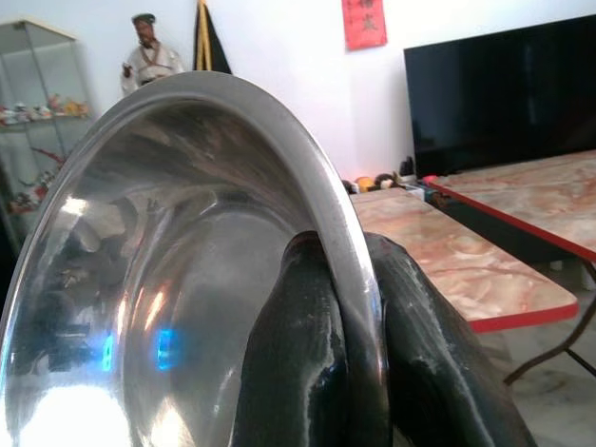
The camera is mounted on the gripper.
Q: i need the depth for point column 140, row 262
(Unit: centimeters)
A: ~15.9 centimeters
Q: What's the depth to point column 154, row 293? (Unit: centimeters)
A: ~15.9 centimeters
Q: What's the z-distance of point column 85, row 431 from the camera? (Unit: centimeters)
A: ~14.9 centimeters
Q: Find the distance between point column 550, row 291 and the camera. (Unit: centimeters)
A: ~49.5 centimeters
Q: Need the farther of point column 441, row 217 and point column 529, row 315 from the camera.
A: Point column 441, row 217
